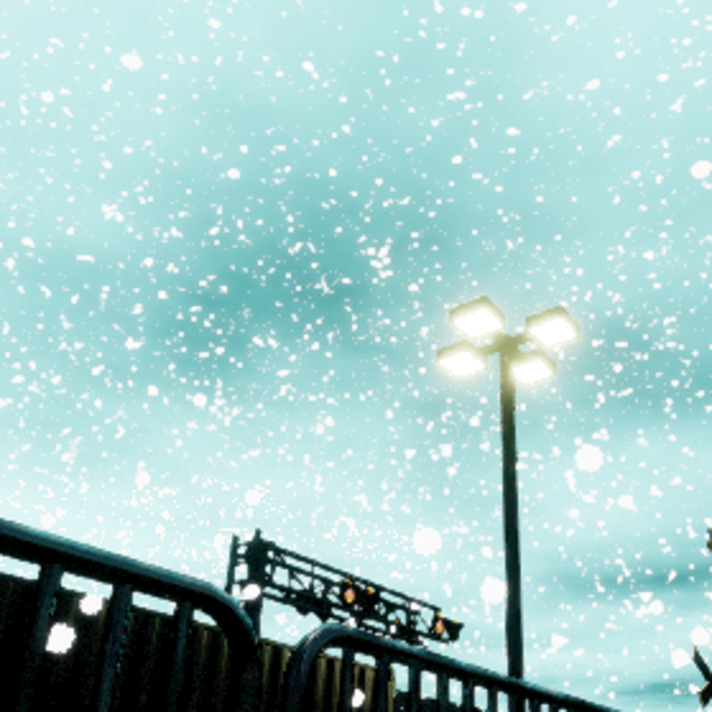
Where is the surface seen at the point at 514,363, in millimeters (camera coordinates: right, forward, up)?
(2852, 14174, -228)

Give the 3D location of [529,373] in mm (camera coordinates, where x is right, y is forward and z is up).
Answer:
(3160, 14309, -409)

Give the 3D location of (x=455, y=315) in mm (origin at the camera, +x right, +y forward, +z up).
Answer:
(1669, 13091, 551)

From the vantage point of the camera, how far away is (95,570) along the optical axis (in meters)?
1.01

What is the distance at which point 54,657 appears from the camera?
6.91 meters

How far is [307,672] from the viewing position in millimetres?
1206

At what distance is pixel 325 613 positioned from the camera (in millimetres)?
21781

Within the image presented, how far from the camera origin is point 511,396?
43.0 feet

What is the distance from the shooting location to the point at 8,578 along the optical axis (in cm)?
688

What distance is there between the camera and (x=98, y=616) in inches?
288

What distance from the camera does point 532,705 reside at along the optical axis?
1.72 m

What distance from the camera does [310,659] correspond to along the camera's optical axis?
48.0 inches
